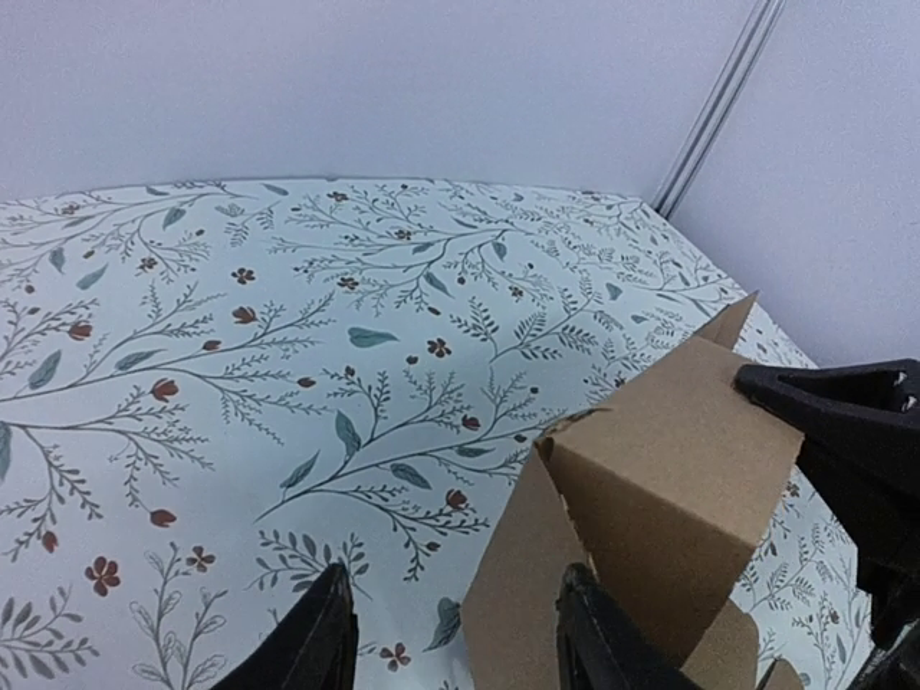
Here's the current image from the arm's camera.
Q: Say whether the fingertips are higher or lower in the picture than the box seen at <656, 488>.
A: lower
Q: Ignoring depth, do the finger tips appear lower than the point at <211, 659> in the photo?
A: no
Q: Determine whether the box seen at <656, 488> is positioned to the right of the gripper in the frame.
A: yes
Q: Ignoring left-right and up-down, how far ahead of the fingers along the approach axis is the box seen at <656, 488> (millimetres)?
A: 16 millimetres
